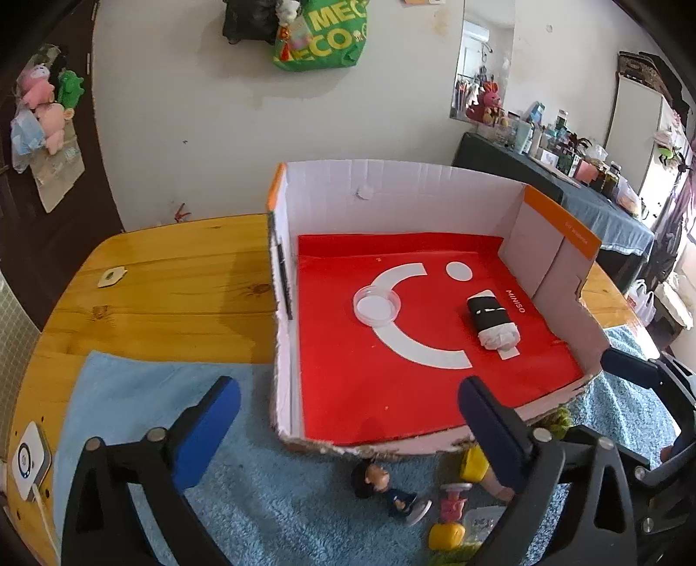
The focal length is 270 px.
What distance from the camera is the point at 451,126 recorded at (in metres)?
1.028

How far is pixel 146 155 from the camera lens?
87.3 centimetres

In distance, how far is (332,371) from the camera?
199 millimetres

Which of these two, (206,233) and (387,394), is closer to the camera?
(387,394)

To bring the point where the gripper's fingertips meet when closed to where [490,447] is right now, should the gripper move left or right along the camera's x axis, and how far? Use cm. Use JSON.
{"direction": "right", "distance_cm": 5.0}

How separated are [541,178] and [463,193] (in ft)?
2.418

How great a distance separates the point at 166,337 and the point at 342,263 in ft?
0.662

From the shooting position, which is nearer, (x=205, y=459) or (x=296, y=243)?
(x=205, y=459)

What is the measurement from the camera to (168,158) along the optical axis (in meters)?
0.924

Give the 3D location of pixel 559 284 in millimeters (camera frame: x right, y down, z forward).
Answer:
(230, -18, 224)

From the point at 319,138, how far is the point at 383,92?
361 mm

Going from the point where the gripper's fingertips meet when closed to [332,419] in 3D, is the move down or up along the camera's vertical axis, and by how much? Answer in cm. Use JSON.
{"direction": "down", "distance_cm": 4.6}

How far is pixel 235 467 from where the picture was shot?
142mm

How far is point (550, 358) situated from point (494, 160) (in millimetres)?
1022

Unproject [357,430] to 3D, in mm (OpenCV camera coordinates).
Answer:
(6, 86, 164)

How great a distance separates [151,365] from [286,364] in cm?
13.3

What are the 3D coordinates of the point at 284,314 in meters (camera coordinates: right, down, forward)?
(-0.049, 0.010, 0.202)

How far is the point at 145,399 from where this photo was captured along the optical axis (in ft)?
0.537

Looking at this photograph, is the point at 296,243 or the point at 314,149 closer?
the point at 296,243

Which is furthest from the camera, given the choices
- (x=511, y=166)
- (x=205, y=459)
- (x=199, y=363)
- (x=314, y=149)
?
(x=314, y=149)

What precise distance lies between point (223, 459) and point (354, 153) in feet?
4.066

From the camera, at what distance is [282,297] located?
0.200 meters

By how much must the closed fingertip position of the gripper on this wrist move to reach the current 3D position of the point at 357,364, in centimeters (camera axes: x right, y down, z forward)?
(0.8, 1.5, 7.4)

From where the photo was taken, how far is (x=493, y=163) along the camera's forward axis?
893mm

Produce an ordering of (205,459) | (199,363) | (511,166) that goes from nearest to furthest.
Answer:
(205,459), (199,363), (511,166)

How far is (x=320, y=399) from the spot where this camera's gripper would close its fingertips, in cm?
6.5

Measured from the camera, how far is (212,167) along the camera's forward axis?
1.019 m
